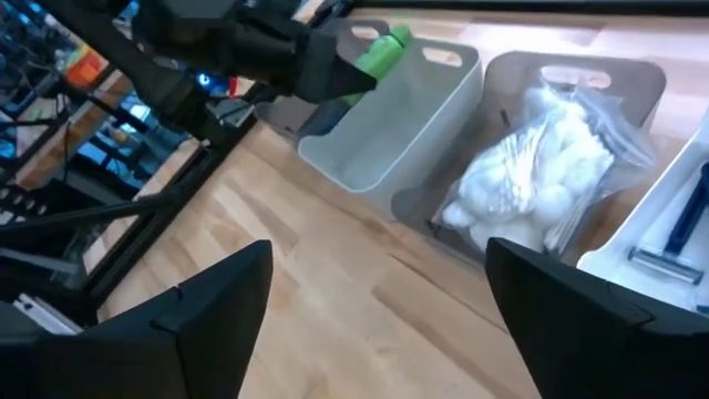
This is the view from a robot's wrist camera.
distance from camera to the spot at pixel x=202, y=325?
The camera is 0.066 m from the spot at pixel x=202, y=325.
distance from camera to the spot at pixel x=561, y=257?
The camera is 0.259 m from the spot at pixel x=561, y=257.
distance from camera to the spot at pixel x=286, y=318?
The camera is 0.406 m from the spot at pixel x=286, y=318.
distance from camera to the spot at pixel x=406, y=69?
The camera is 0.464 m from the spot at pixel x=406, y=69.
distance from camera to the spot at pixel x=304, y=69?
The camera is 0.285 m from the spot at pixel x=304, y=69.
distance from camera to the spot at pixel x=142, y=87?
The camera is 0.520 m from the spot at pixel x=142, y=87.
